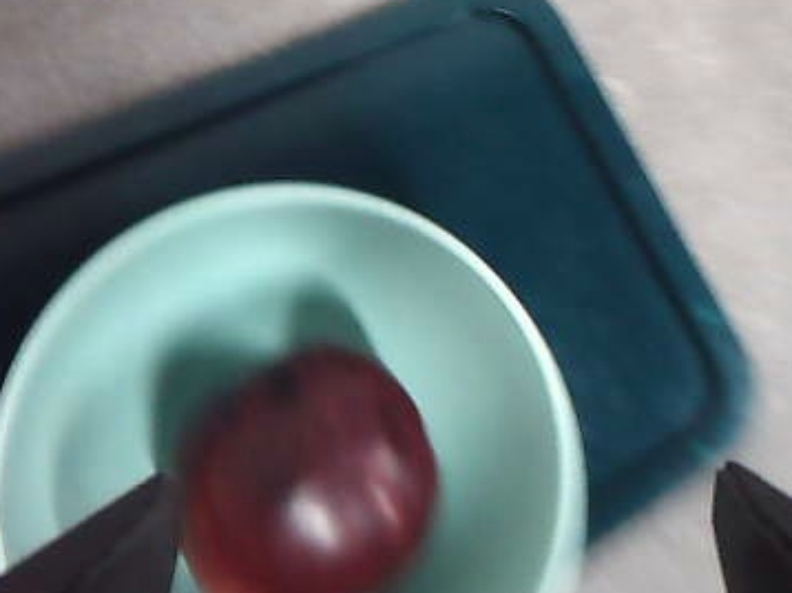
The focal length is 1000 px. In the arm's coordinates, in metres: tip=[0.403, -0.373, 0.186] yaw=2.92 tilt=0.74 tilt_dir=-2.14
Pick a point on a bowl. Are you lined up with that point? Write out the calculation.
Bowl: pixel (244, 275)
Going straight down, the gripper lands at: (313, 541)
Offset right in the image ~ -0.016 m
Offset up in the image ~ 0.069 m
Image right, in the arm's axes = (cos(yaw), sin(yaw)) = (cos(2.92), sin(2.92)) = (-0.976, 0.220)
Image up, in the arm's axes = (-sin(yaw), cos(yaw)) = (-0.220, -0.976)
Move = offset right * image right + offset up * image up = -0.016 * (-0.976, 0.220) + 0.069 * (-0.220, -0.976) = (0.000, -0.071) m
Goal = tip + move = (0.403, -0.373) + (0.000, -0.071) = (0.403, -0.444) m
Distance to move = sqrt(0.000**2 + (-0.071)**2) = 0.071 m
Lined up (within 0.02 m)? 0.071 >= 0.02, so no
